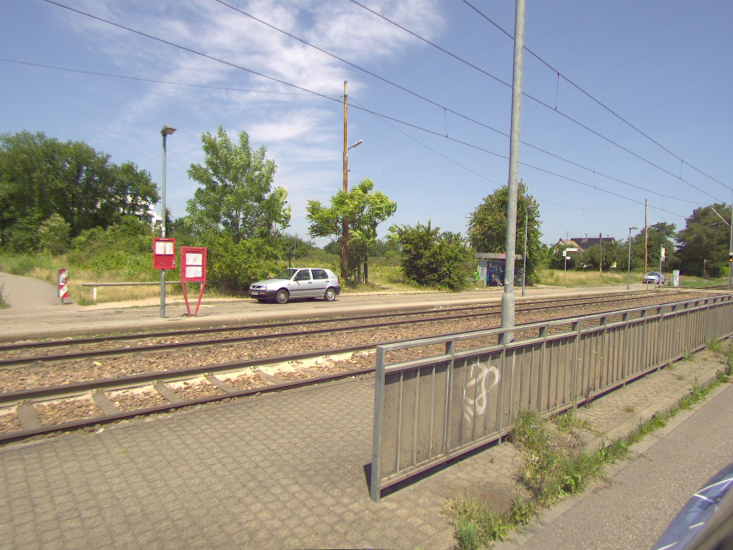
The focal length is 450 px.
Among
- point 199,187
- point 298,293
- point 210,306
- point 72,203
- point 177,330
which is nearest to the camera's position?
point 177,330

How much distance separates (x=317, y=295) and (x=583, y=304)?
11.5 m

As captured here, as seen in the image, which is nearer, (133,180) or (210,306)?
(210,306)

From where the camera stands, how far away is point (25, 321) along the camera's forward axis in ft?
36.2

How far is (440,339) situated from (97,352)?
6.64m

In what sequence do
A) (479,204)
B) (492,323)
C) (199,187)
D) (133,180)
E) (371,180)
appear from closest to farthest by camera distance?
(492,323)
(199,187)
(371,180)
(479,204)
(133,180)

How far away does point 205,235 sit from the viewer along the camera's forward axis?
18.5m

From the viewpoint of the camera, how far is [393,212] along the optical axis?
25.6 meters

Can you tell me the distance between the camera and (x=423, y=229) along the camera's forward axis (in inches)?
1241

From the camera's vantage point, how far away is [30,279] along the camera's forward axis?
24.0 metres

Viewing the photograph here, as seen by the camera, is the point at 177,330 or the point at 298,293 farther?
the point at 298,293

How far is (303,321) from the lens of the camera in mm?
11793

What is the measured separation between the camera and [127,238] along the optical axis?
160 ft

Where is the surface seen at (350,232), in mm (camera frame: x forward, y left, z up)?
(25514, 915, 2300)

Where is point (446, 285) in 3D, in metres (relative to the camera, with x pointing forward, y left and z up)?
(28.98, -5.06, -0.63)

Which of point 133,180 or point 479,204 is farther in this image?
point 133,180

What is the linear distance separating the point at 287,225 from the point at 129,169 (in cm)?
4846

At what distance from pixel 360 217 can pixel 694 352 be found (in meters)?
19.8

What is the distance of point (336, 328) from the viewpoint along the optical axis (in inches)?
420

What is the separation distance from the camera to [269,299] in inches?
773

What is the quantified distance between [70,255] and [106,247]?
345cm

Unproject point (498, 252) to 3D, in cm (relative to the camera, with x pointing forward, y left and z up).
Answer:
(3332, -947, 153)

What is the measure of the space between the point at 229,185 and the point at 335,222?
24.6ft
